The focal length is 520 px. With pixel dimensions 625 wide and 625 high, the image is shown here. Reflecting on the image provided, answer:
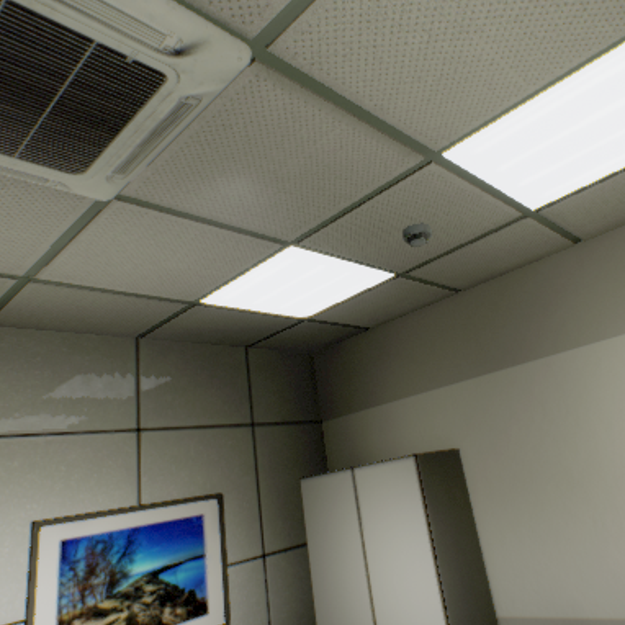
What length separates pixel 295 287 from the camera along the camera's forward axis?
3584 millimetres

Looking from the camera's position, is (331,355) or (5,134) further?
(331,355)

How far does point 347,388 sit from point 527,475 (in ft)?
6.02

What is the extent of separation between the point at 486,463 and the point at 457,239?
5.76 ft

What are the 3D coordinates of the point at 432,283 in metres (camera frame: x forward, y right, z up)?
(3.92, 0.93, 0.23)

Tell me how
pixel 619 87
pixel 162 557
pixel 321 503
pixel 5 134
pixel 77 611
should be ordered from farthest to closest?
1. pixel 321 503
2. pixel 162 557
3. pixel 77 611
4. pixel 619 87
5. pixel 5 134

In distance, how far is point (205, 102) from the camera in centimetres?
174

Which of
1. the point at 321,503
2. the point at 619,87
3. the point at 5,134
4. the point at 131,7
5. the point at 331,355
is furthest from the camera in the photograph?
the point at 331,355

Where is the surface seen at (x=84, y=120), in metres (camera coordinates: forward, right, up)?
(1.74, -0.73, 0.63)

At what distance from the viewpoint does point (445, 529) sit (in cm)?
361

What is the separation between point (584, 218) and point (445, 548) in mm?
2343

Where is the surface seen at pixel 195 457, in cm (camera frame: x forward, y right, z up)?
(419, -86, -108)

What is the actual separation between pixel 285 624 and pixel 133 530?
1.46m

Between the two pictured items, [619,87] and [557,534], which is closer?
[619,87]

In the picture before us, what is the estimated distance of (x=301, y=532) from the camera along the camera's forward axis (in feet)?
15.2

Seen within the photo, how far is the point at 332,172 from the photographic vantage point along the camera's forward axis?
2.31m

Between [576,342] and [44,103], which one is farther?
[576,342]

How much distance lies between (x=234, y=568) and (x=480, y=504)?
1.88 meters

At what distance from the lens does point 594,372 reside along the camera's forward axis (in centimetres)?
334

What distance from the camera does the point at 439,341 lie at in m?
4.28

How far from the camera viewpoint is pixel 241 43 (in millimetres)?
1567

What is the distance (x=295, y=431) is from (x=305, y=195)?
294cm

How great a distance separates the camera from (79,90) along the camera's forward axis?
161 cm
